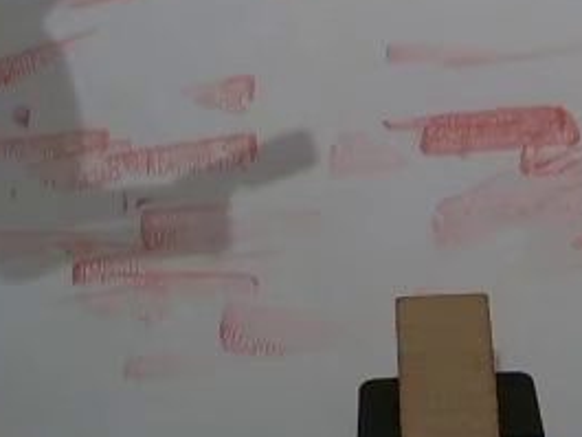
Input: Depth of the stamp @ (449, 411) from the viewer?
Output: 6.1 inches.
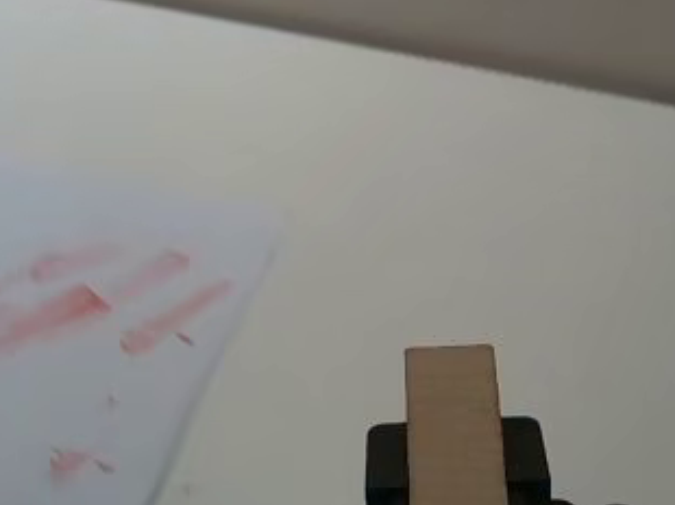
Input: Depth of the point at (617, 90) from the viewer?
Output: 13.8 inches.
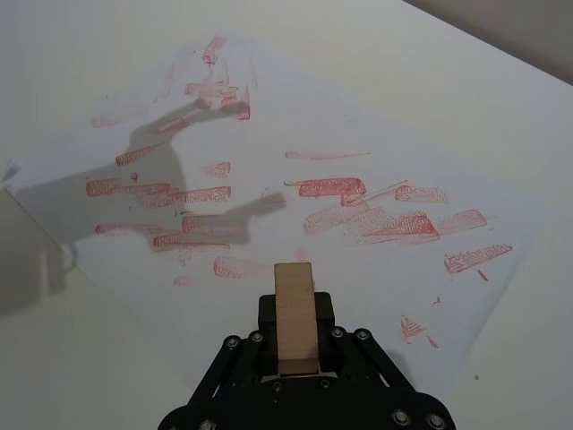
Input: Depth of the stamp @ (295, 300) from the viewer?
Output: 6.2 inches.
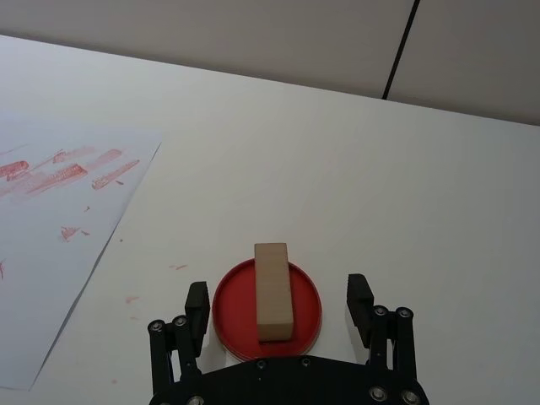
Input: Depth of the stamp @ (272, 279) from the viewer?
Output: 6.9 inches.
